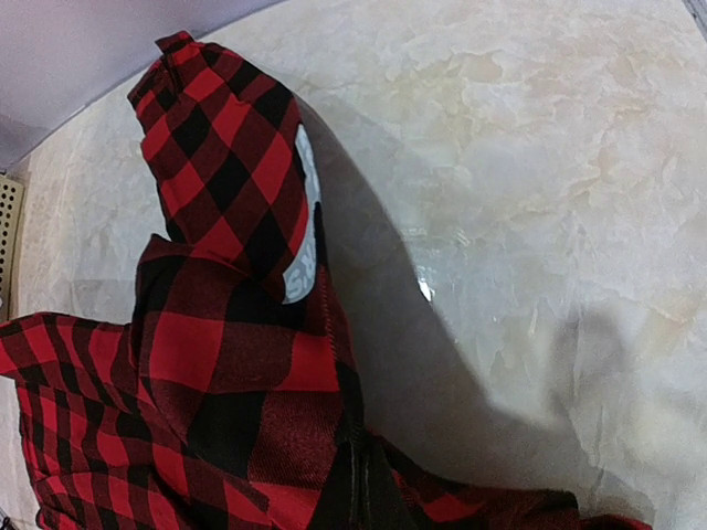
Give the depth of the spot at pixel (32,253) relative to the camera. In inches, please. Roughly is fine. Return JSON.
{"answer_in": 16}
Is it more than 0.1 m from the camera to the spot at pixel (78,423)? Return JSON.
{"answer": true}
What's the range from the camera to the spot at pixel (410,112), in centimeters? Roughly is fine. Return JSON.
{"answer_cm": 23}
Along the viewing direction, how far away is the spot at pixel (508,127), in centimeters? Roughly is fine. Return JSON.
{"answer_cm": 20}
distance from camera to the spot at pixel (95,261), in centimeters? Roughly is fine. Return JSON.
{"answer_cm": 33}
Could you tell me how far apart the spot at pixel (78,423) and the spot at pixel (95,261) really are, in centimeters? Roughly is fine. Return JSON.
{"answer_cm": 18}
